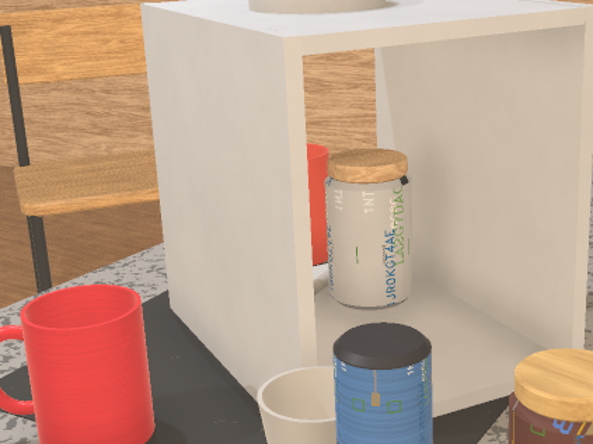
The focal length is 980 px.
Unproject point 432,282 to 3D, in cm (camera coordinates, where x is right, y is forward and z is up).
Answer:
(12.9, 92.9, -5.7)

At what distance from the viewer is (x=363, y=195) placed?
0.836 m

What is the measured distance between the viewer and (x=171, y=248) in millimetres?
894

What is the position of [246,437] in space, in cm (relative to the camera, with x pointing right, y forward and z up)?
(-3.6, 69.7, -15.3)

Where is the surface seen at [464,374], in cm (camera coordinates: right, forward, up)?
(12.9, 74.5, -11.7)

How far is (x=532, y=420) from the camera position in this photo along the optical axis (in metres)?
0.541

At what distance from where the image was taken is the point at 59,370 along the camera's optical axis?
2.153 ft

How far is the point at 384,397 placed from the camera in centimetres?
50.5

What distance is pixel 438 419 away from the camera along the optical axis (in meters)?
0.706

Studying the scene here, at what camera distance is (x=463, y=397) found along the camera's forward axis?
71.6cm

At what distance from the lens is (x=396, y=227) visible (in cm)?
85.1

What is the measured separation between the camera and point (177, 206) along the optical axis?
85.3cm

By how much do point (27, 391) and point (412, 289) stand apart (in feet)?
1.134
